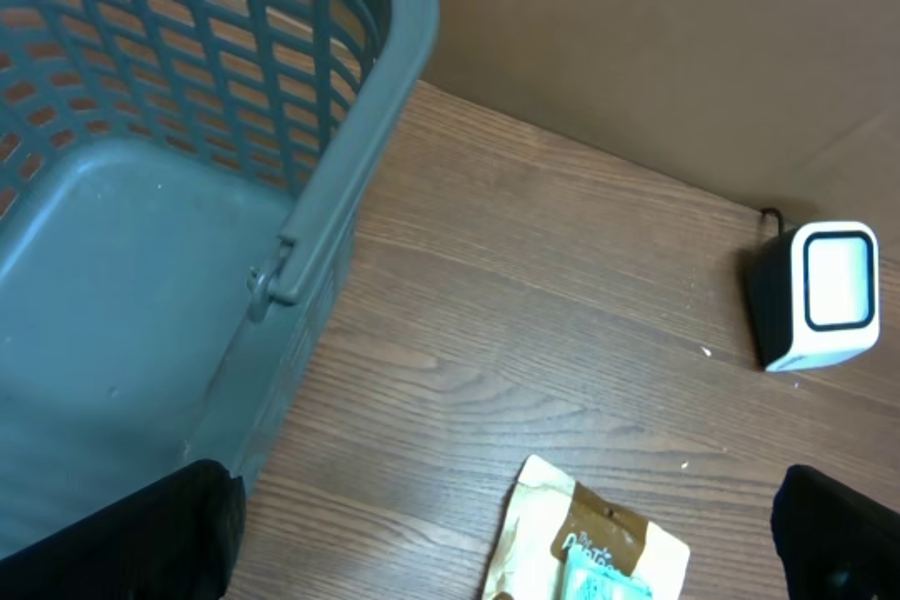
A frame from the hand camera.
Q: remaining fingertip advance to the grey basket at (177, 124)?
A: About 0.334 m, forward only.
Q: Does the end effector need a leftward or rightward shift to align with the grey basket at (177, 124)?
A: The answer is left.
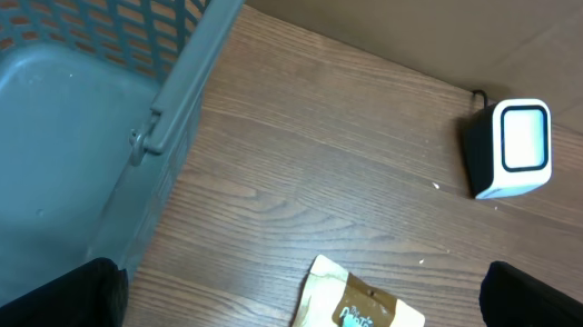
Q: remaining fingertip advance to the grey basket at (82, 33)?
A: About 0.333 m, forward only.
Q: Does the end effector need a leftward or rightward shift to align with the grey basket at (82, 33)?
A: The answer is left.
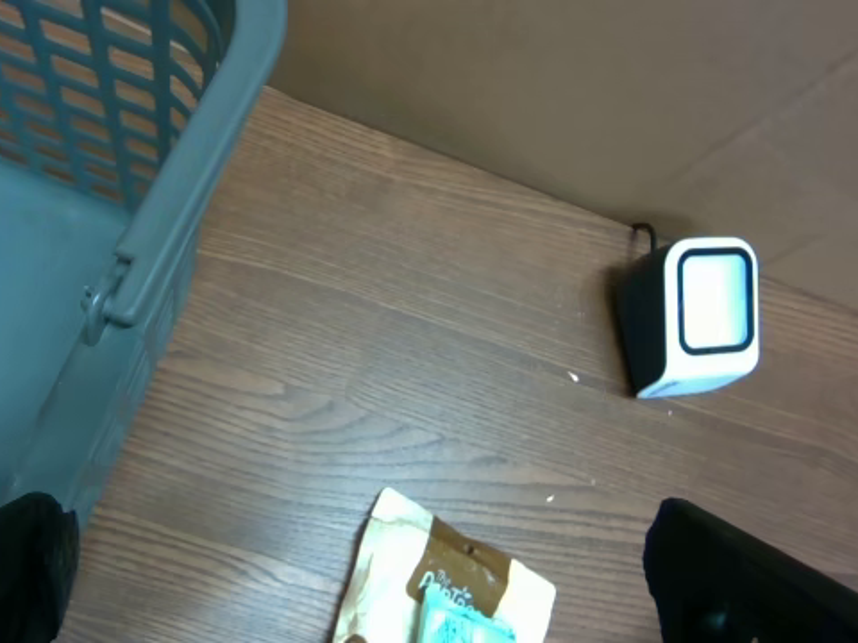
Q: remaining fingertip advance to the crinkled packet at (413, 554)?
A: About 0.230 m, forward only.
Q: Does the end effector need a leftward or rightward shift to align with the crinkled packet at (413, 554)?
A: The answer is right.
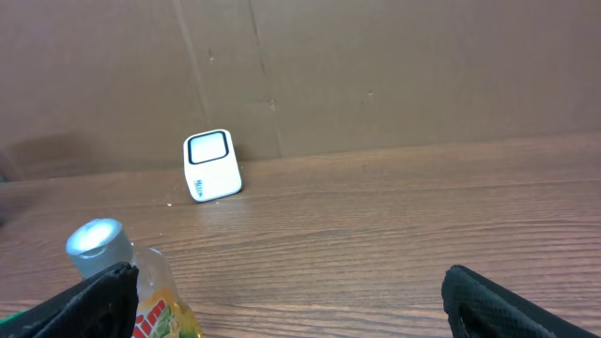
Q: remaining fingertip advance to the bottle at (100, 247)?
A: About 0.070 m, forward only.
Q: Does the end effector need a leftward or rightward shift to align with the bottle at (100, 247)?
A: The answer is left.
